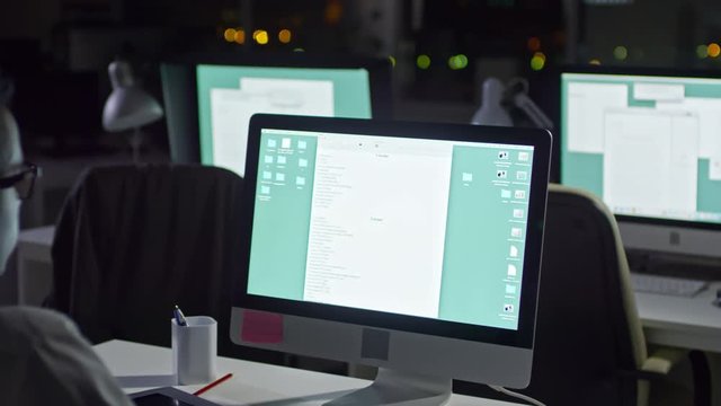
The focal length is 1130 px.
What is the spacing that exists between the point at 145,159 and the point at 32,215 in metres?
0.90

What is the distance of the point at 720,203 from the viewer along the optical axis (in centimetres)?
304

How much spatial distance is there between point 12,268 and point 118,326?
1136 millimetres

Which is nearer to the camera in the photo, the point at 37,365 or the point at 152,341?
the point at 37,365

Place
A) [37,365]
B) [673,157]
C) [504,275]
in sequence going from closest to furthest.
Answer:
[37,365] → [504,275] → [673,157]

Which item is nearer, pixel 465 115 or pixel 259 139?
pixel 259 139

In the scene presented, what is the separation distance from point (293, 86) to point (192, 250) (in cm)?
79

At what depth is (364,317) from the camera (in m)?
1.84

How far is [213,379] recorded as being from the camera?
1.97 meters

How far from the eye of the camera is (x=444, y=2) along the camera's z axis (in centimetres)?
648

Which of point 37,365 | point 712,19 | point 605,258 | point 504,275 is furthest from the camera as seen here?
point 712,19

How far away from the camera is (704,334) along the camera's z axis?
2627 mm

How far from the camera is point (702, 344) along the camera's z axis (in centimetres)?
264

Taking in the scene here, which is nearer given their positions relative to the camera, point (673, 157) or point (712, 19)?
point (673, 157)

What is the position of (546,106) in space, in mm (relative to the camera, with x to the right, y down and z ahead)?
(533, -276, 3223)

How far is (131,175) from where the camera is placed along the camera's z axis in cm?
256

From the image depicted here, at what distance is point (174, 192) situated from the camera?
8.40ft

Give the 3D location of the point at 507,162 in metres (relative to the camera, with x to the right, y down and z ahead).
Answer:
(0.23, -0.06, 1.77)

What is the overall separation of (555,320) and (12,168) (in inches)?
48.9

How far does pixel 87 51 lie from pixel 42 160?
0.58 metres

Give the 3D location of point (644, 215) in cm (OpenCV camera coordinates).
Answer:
(79, 4, 313)

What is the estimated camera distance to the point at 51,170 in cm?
498

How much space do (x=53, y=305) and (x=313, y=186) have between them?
101 cm
